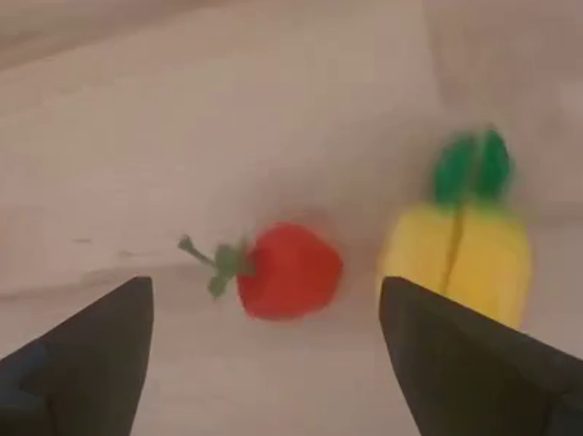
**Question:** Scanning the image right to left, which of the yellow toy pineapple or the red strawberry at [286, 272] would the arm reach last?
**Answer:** the red strawberry

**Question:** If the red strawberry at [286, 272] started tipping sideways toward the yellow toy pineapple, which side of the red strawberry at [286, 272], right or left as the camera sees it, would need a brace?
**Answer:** right

